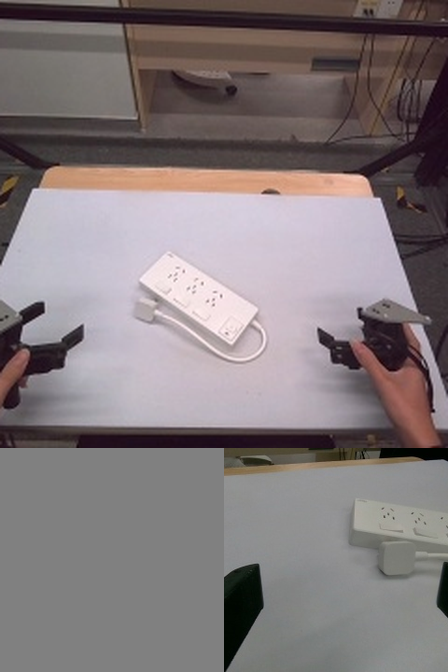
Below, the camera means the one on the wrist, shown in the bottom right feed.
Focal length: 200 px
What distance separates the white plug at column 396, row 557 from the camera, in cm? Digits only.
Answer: 22
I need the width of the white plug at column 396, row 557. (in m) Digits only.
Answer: 0.04
